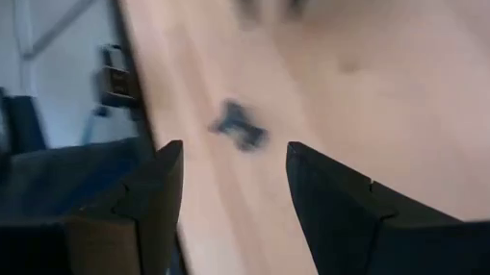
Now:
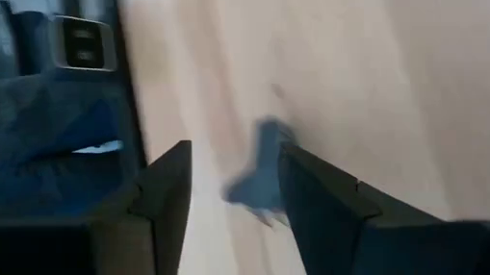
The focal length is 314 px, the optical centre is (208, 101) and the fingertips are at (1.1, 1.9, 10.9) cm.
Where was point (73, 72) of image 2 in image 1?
[114, 97]
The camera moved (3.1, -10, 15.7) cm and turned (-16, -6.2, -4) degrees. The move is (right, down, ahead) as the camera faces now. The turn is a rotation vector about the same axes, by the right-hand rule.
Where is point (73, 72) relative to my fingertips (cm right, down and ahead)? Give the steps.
Same point in image 1: (114, 97)
Lens distortion: small
Without the rotation = (114, 97) rotated by (16, 6.2, 4) degrees = (150, 2)
Parallax in x = 150 − 73 = 77 px
Pixels from centre = 150 − 208 = -58 px
Depth = (focal length × move right − pixels from centre × move ahead) ÷ parallax = (314 × 3.1 − (-58) × 15.7) ÷ 77 = (973.4 − (-910.6)) ÷ 77 = 1884 ÷ 77 = 24.5 cm
Right of the camera = (x − centre x) × depth ÷ focal length = (73 − 208) × 24.5 ÷ 314 = -10.5 cm
Down from the camera = (y − centre y) × depth ÷ focal length = (72 − 101) × 24.5 ÷ 314 = -2.3 cm
From the fingertips = (right, down, depth) − fingertips = (-10.5, -2.3, 24.5) − (1.1, 1.9, 10.9) = (-11.6, -4.2, 13.6) cm
Between the fingers? no
